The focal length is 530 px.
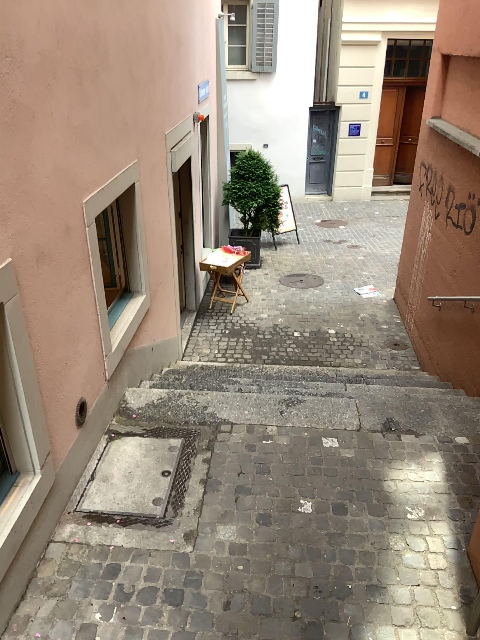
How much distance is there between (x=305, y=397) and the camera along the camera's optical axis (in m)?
3.99

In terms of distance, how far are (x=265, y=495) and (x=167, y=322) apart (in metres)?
2.14

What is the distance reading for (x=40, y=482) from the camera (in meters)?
2.64

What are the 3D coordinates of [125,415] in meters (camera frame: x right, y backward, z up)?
(-0.81, -3.78, -0.72)

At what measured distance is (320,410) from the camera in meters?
3.84

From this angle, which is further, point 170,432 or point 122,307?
point 122,307

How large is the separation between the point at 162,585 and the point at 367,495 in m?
1.25

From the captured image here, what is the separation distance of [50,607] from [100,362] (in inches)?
57.1

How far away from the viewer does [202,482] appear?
317 centimetres

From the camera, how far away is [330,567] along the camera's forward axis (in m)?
2.62

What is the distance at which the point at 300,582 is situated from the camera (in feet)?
8.33

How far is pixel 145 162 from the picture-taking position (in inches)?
169

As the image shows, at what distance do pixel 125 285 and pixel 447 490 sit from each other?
2.61 m

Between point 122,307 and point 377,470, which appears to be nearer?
point 377,470

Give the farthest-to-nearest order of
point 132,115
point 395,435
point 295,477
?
point 132,115 > point 395,435 > point 295,477

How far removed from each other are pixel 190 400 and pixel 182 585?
158 centimetres

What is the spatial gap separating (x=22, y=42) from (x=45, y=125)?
13.8 inches

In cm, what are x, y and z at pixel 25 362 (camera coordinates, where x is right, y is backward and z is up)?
(-97, -240, -22)

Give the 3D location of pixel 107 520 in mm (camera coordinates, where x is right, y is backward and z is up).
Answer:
(-712, -2885, -1120)

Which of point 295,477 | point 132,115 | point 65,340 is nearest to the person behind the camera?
point 65,340

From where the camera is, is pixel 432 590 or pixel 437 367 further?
pixel 437 367

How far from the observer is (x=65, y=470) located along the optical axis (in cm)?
299

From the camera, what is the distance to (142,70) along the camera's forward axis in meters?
4.15
